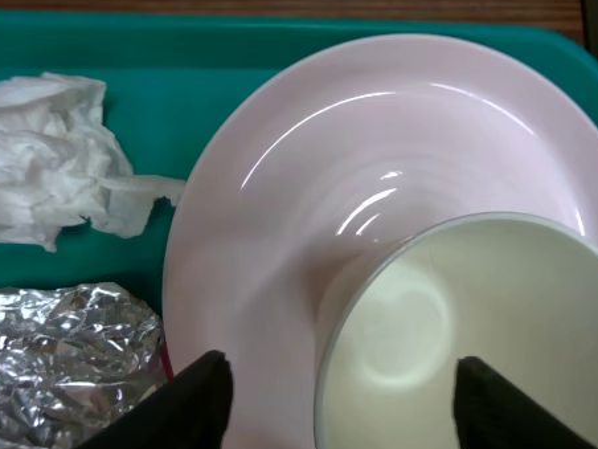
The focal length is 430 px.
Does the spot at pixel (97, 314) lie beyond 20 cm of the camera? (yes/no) no
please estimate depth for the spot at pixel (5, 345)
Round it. ~14 cm
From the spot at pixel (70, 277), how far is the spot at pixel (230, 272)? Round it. ~6 cm
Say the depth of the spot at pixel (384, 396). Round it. ~17 cm
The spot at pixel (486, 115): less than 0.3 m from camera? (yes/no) yes
